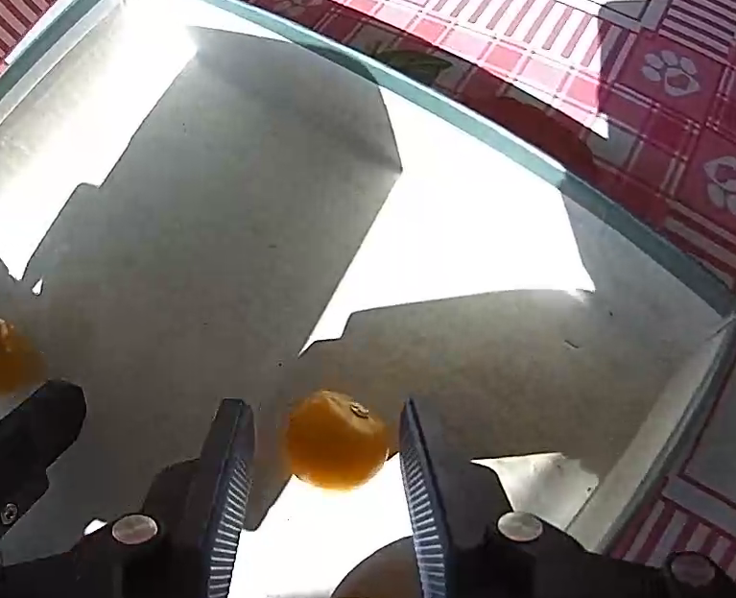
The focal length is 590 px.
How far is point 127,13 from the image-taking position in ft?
0.552

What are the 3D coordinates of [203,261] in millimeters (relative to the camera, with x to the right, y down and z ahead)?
(-43, -10, 152)

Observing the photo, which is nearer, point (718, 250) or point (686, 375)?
point (686, 375)

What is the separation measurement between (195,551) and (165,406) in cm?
7.1

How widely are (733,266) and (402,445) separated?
9.6cm

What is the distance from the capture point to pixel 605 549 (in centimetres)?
8.6

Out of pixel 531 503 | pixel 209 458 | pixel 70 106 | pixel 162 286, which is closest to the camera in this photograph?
pixel 209 458

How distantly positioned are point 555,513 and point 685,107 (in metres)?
0.117

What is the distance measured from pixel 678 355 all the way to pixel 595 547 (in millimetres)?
49

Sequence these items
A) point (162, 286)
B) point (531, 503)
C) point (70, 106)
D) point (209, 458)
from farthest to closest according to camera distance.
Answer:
point (70, 106)
point (162, 286)
point (531, 503)
point (209, 458)

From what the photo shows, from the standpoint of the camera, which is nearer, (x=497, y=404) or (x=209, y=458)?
(x=209, y=458)

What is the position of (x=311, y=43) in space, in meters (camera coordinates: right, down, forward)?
(-0.013, -0.062, 0.134)

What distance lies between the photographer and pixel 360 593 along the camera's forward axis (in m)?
0.118

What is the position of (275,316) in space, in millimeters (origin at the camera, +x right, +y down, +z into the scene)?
(-22, 4, 143)

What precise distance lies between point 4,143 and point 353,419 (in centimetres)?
15.0

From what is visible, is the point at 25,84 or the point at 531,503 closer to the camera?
the point at 531,503

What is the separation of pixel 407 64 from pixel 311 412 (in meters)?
0.110

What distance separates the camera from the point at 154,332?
0.147 metres

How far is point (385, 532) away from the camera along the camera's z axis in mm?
122

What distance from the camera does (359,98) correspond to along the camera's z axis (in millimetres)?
136

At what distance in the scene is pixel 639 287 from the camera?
11.1 centimetres

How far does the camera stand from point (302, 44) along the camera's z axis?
135 mm

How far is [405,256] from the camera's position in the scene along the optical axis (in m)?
0.142
